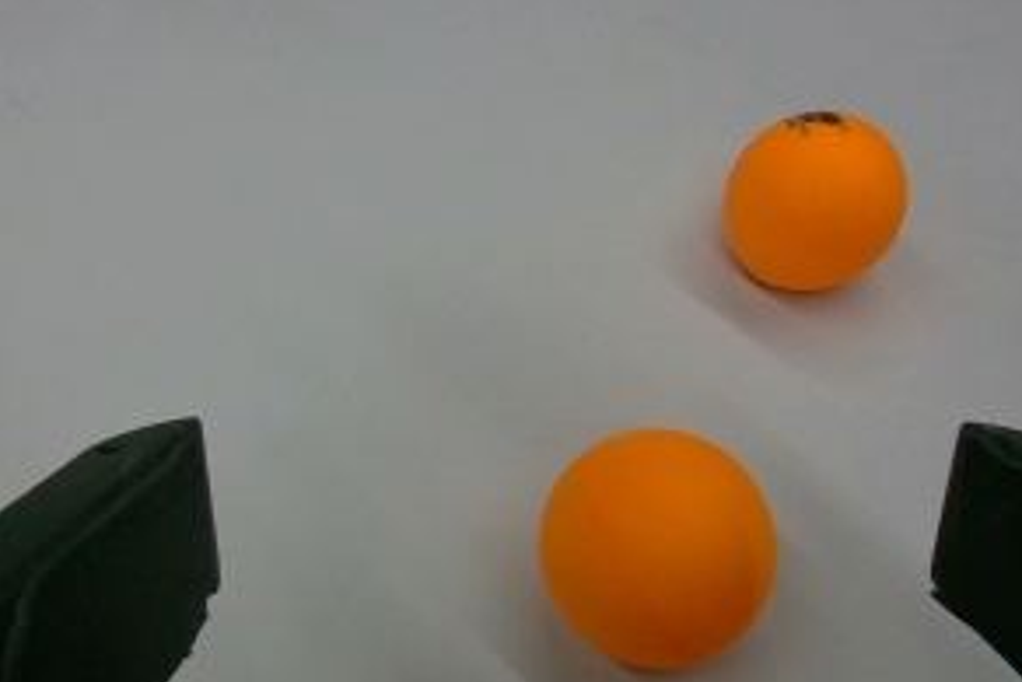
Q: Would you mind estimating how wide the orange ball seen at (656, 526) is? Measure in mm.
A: 37
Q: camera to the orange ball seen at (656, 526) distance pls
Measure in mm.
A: 116
